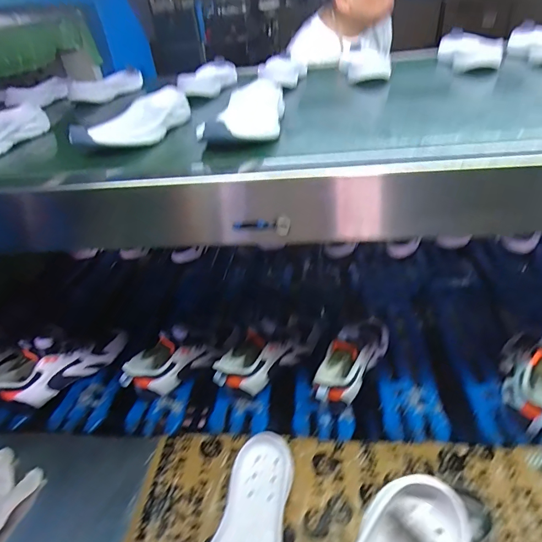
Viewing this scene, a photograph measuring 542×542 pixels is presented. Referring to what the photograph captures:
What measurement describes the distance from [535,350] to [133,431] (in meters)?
0.630

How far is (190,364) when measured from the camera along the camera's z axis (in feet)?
2.254

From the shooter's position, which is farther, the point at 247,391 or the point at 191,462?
the point at 247,391

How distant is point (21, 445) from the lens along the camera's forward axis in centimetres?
61.2

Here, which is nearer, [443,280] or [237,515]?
[237,515]

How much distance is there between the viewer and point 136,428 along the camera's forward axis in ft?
2.086

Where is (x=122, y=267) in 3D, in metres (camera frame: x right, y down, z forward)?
(-0.399, -0.010, 1.048)

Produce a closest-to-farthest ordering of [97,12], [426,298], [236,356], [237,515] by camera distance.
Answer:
[237,515] → [236,356] → [426,298] → [97,12]

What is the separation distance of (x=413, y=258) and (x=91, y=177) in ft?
2.392

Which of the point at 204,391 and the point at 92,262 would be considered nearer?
the point at 204,391

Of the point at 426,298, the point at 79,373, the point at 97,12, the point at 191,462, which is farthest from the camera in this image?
the point at 97,12

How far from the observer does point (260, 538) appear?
44.2 cm

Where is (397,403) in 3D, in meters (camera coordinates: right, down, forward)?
(0.203, 0.212, 0.625)

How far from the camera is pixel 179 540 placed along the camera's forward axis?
1.548 ft

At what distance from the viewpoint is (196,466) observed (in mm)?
541

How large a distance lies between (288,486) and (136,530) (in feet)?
0.639

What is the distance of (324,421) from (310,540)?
0.561 feet

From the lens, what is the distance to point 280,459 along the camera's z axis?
514 millimetres

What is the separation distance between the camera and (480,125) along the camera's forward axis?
0.767 meters

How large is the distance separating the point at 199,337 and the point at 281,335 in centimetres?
14.7

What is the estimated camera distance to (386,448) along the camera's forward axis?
529 millimetres

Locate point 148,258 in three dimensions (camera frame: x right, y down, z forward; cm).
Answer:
(-33.8, -3.6, 107.5)

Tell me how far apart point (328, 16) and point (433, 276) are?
895mm
